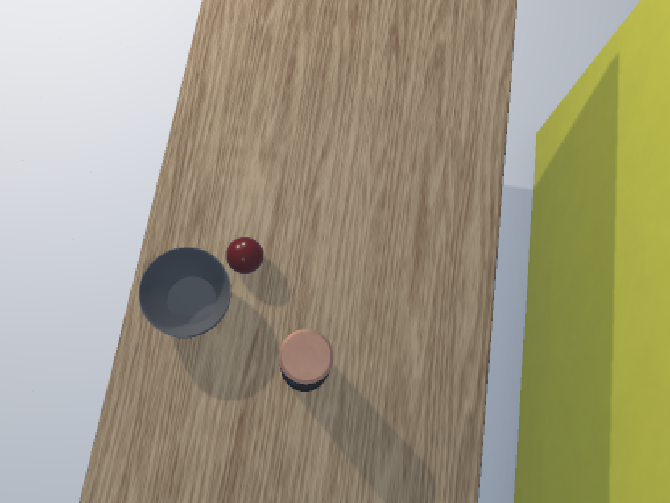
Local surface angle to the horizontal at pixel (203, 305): 1 degree
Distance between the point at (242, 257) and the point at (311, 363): 19 cm
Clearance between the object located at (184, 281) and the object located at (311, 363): 9 cm
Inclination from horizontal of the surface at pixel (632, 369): 90 degrees
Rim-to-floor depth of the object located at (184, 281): 6 cm
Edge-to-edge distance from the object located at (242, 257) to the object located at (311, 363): 12 cm
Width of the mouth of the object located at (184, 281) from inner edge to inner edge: 12 cm
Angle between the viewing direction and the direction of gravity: 18 degrees
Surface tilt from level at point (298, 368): 2 degrees
